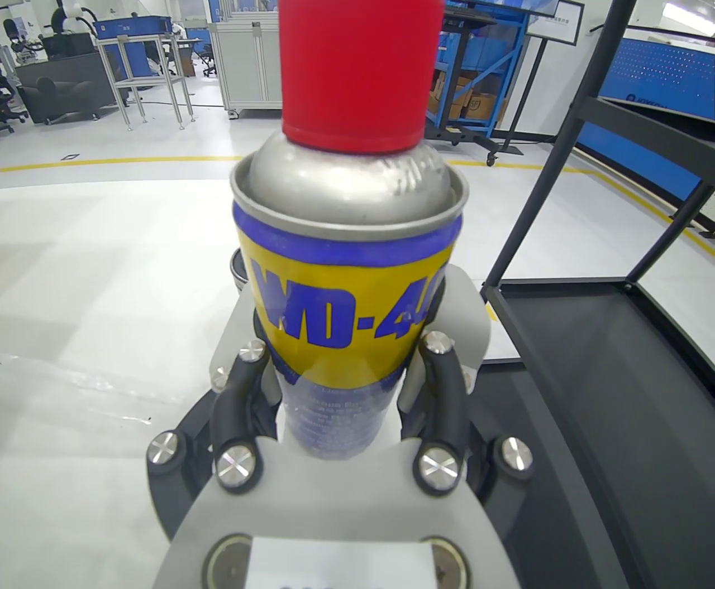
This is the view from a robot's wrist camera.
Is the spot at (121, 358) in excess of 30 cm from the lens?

no

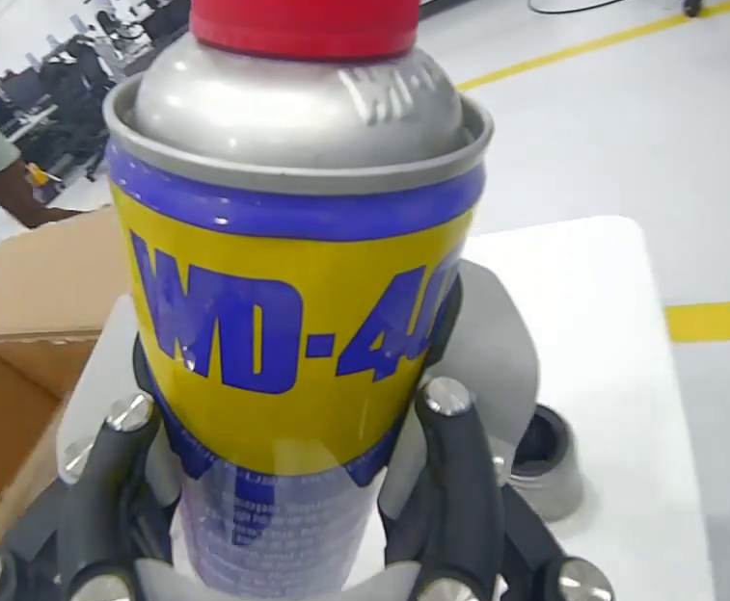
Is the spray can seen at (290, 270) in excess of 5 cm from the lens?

yes

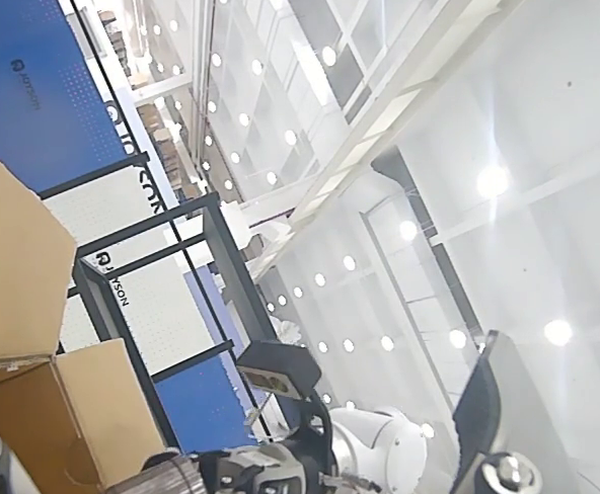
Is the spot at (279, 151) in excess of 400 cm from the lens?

yes

